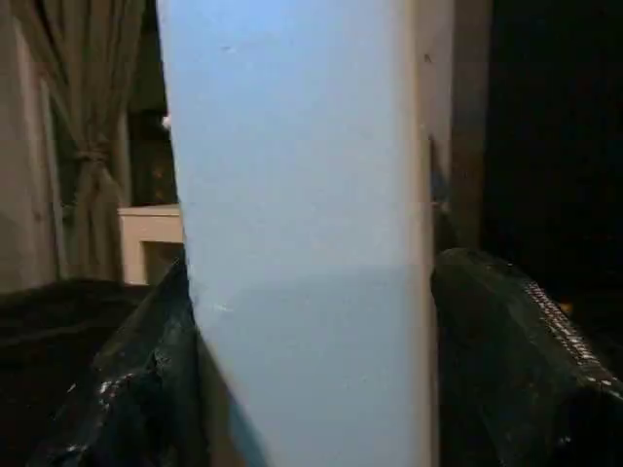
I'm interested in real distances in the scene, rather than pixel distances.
Q: How far off is point (175,231) from point (43,412)? Tell me briefly.
A: About 505 mm, straight-line.
Q: Can you tell me whether point (175,231) or point (43,412) is closer to the camera? Tell me briefly.
A: Looks like point (43,412).
